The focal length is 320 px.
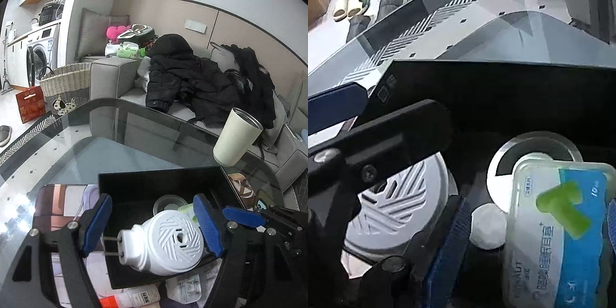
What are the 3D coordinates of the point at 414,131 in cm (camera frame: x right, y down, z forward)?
(-1.6, -0.7, 10.2)

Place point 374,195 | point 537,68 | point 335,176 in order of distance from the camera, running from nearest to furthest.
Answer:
point 335,176 → point 374,195 → point 537,68

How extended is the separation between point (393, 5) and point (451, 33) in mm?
1134

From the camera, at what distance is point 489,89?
0.176m

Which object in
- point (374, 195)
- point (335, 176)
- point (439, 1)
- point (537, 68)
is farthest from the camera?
point (439, 1)

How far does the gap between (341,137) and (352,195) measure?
1.8 centimetres

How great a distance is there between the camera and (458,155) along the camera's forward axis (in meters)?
0.215

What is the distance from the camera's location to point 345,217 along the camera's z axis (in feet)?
0.257

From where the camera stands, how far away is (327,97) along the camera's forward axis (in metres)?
0.155

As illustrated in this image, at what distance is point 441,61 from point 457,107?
36 millimetres

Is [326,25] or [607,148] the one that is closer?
[607,148]

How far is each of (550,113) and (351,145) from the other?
11.6 cm

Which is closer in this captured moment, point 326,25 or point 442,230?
point 442,230

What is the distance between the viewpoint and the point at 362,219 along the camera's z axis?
119 millimetres

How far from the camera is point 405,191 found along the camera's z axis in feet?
0.406

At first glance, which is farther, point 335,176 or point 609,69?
point 609,69

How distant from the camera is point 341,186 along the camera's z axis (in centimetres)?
8.1

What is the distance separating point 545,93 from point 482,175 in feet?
0.227

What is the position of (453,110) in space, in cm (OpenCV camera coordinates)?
(-0.6, -2.8, 20.5)

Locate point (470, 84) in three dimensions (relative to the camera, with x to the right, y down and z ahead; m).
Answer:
(0.004, -0.039, 0.179)

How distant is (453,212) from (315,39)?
73.67 inches

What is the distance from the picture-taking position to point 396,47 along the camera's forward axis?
35.8 cm

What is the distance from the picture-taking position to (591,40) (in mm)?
252
